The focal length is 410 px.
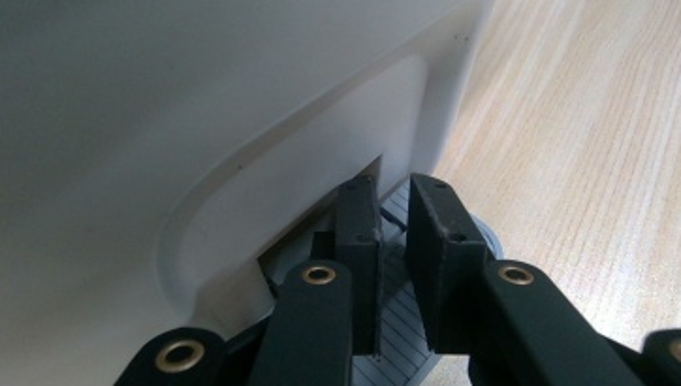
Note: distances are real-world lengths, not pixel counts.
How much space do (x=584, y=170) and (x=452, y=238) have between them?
98mm

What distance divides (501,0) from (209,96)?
8.02 inches

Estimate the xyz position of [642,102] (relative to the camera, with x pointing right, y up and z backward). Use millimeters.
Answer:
(122, 37, -159)

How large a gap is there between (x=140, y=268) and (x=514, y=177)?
122 millimetres

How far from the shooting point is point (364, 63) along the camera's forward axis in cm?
6.3

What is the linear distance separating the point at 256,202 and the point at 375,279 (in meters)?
0.025

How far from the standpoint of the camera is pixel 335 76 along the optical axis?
6.1 centimetres

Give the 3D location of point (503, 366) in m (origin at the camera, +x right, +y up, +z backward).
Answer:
(0.023, -0.025, -0.058)

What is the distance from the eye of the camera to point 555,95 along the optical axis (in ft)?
0.535

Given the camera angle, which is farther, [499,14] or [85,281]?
[499,14]

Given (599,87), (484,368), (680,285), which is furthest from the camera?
(599,87)

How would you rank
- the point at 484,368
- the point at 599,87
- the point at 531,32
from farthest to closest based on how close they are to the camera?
the point at 531,32
the point at 599,87
the point at 484,368

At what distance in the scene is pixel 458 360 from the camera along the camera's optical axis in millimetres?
91

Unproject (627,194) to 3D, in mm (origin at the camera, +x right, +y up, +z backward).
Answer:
(97, -1, -134)

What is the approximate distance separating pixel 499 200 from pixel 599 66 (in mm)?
91

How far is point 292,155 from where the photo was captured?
0.221 feet

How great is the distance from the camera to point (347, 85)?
64mm

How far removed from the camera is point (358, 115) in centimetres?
7.3

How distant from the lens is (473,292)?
0.224 ft

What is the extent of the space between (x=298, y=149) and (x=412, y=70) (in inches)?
1.03

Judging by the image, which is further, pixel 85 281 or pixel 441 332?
pixel 441 332

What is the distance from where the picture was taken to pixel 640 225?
0.128 metres

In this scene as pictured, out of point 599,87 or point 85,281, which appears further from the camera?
point 599,87
